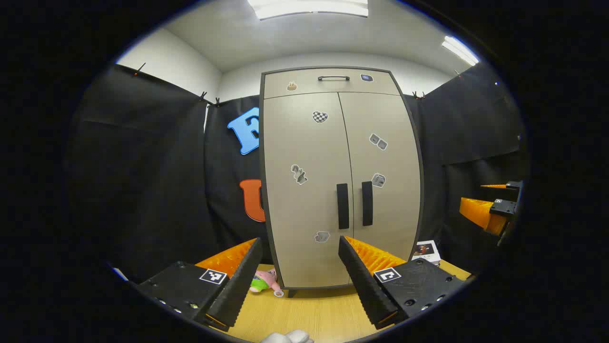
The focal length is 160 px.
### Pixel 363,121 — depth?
16.8 in

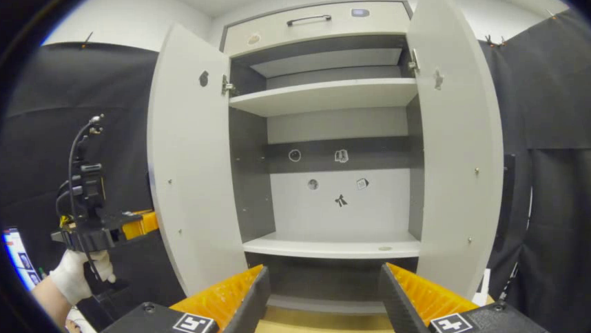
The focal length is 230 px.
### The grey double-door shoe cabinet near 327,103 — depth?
24.7 in

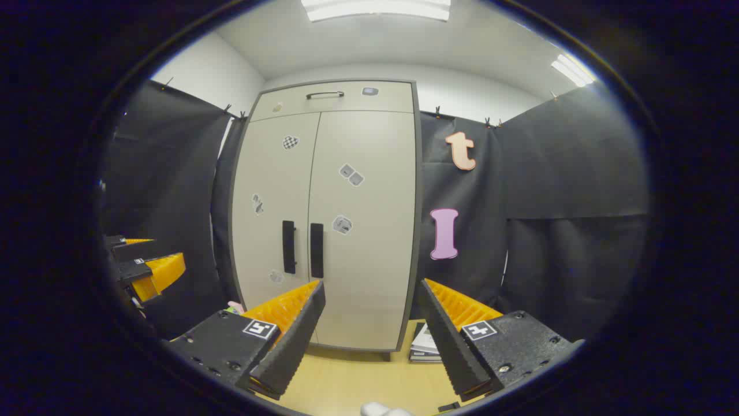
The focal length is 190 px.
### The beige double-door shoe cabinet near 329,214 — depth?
16.2 in

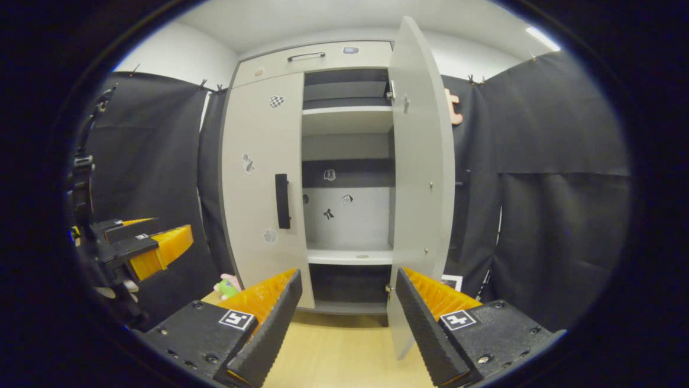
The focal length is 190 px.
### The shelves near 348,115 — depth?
18.7 in

